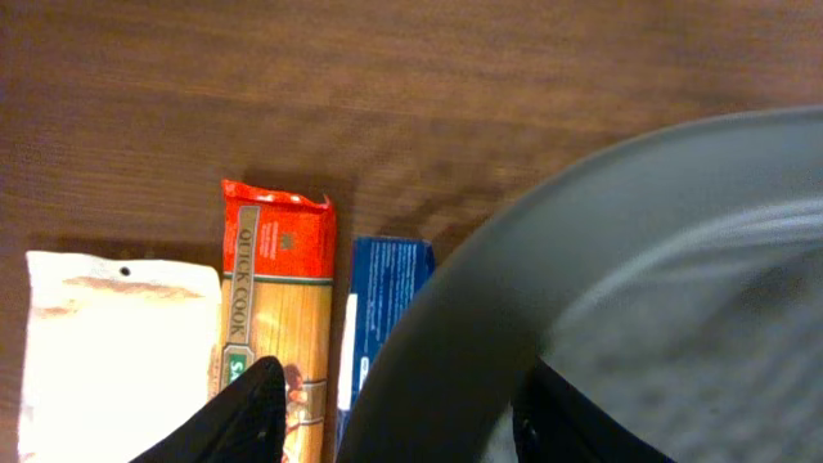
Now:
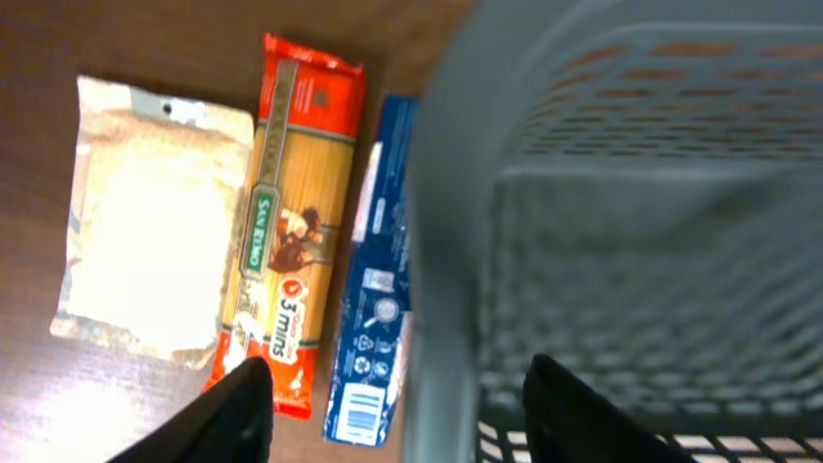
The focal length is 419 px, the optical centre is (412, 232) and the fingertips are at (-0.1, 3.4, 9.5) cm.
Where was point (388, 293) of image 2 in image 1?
out of view
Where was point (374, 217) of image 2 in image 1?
[359, 380]
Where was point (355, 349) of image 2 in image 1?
out of view
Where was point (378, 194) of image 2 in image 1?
[360, 353]
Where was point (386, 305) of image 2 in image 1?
out of view
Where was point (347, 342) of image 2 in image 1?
out of view
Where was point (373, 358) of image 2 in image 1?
out of view
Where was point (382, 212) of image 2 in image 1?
[367, 372]
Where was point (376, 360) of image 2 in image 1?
out of view
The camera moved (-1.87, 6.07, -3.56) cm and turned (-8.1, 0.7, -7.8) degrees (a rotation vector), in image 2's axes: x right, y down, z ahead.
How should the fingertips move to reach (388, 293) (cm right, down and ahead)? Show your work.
Match in image 1: out of view, so can't triangulate
Depth by eye ~ 31.3 cm
Right of the camera = (x - centre x) * depth / focal length = (388 - 412) * 31.3 / 419 = -1.8 cm
Down from the camera = (y - centre y) * depth / focal length = (293 - 232) * 31.3 / 419 = 4.6 cm
Offset = (right, down, depth) - fingertips = (-1.8, 4.6, 31.3) - (-0.1, 3.4, 9.5) = (-1.7, 1.2, 21.8) cm
Between the fingers? no
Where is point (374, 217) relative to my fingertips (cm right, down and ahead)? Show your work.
Match in image 1: (359, 380)
Lens distortion: small
Without the rotation = (359, 380) rotated by (8.1, -0.7, 7.8) degrees = (341, 308)
Disparity in y = 308 - 217 = 91 px
Pixels from centre = 308 - 232 = 76 px
Depth = (focal length * move down - pixels from centre * move ahead) / disparity = (419 * 6.07 - 76 * (-3.56)) / 91 = (2543.33 - (-270.56)) / 91 = 2813.89 / 91 = 30.9 cm
Right of the camera = (x - centre x) * depth / focal length = (374 - 412) * 30.9 / 419 = -2.8 cm
Down from the camera = (y - centre y) * depth / focal length = (217 - 232) * 30.9 / 419 = -1.1 cm
Offset = (right, down, depth) - fingertips = (-2.8, -1.1, 30.9) - (-0.1, 3.4, 9.5) = (-2.7, -4.5, 21.4) cm
Between the fingers? no
